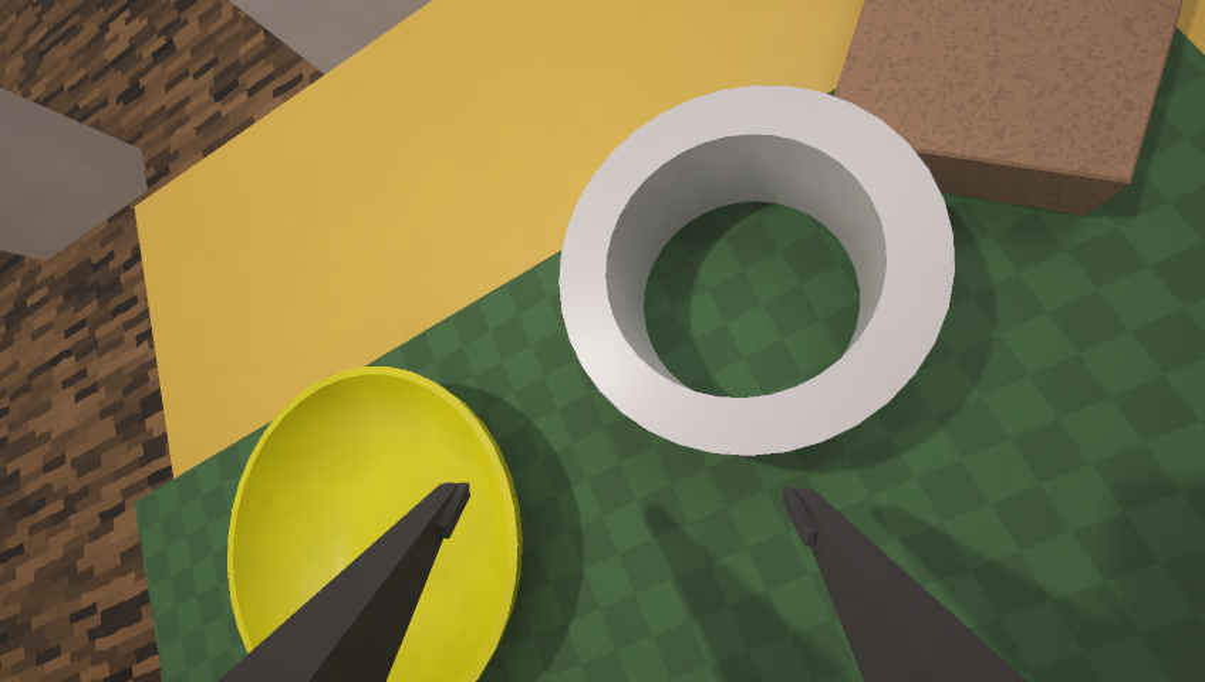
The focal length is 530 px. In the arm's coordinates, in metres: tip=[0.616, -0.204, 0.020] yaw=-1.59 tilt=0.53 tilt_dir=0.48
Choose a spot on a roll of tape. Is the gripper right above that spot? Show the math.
Roll of tape: at (772, 165)
Where the gripper would land: (677, 469)
Error right in the picture ≈ 0.037 m
Error up in the picture ≈ 0.098 m
Picture right, in the arm's axes = (cos(yaw), sin(yaw)) = (cos(-1.59), sin(-1.59)) = (-0.019, -1.000)
Picture up, in the arm's axes = (-sin(yaw), cos(yaw)) = (1.000, -0.019)
Move = error right × picture right + error up × picture up = 0.037 × (-0.019, -1.000) + 0.098 × (1.000, -0.019) = (0.097, -0.039) m
Target = tip + move = (0.616, -0.204) + (0.097, -0.039) = (0.713, -0.243) m
Distance to move = √(0.097² + (-0.039)²) = 0.105 m
Lined up (within 0.02 m)? 0.105 ≥ 0.02, so no
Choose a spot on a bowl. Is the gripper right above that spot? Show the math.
Bowl: at (355, 493)
Where the gripper would land: (677, 469)
Error right in the picture ≈ -0.139 m
Error up in the picture ≈ -0.014 m
Picture right, in the arm's axes = (cos(yaw), sin(yaw)) = (cos(-1.59), sin(-1.59)) = (-0.019, -1.000)
Picture up, in the arm's axes = (-sin(yaw), cos(yaw)) = (1.000, -0.019)
Move = error right × picture right + error up × picture up = -0.139 × (-0.019, -1.000) + (-0.014) × (1.000, -0.019) = (-0.011, 0.139) m
Target = tip + move = (0.616, -0.204) + (-0.011, 0.139) = (0.605, -0.065) m
Distance to move = √((-0.011)² + 0.139²) = 0.139 m
Lined up (within 0.02 m)? 0.139 ≥ 0.02, so no
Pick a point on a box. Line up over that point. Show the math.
Box: at (1015, 91)
Where the gripper would land: (677, 469)
Error right in the picture ≈ 0.105 m
Error up in the picture ≈ 0.112 m
Picture right, in the arm's axes = (cos(yaw), sin(yaw)) = (cos(-1.59), sin(-1.59)) = (-0.019, -1.000)
Picture up, in the arm's axes = (-sin(yaw), cos(yaw)) = (1.000, -0.019)
Move = error right × picture right + error up × picture up = 0.105 × (-0.019, -1.000) + 0.112 × (1.000, -0.019) = (0.110, -0.107) m
Target = tip + move = (0.616, -0.204) + (0.110, -0.107) = (0.726, -0.311) m
Distance to move = √(0.110² + (-0.107)²) = 0.153 m
Lined up before the move (within 0.02 m)? 0.153 ≥ 0.02, so no
